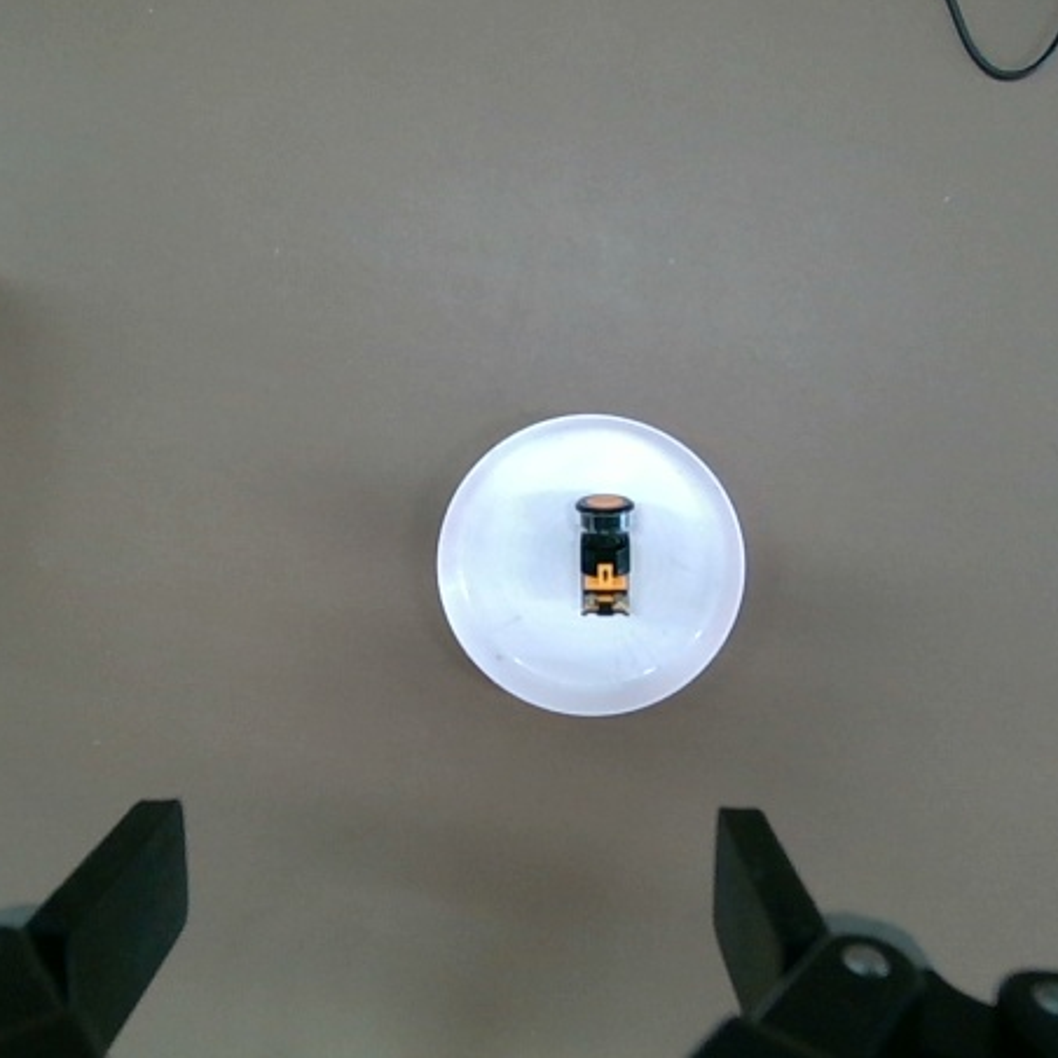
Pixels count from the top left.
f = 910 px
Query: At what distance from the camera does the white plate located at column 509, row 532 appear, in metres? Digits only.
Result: 0.564
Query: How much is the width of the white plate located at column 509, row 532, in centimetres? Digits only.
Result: 18.4
